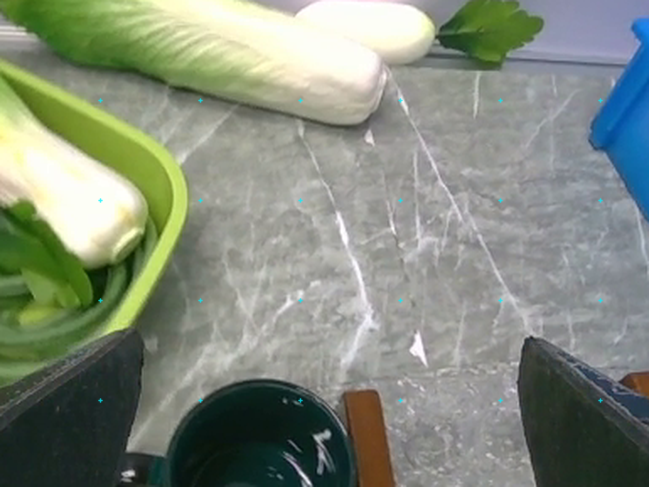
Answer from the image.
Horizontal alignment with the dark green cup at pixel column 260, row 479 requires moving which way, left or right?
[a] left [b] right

[a] left

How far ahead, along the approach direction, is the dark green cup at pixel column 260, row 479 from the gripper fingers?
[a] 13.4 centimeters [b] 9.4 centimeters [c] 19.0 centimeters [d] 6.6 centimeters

[d] 6.6 centimeters

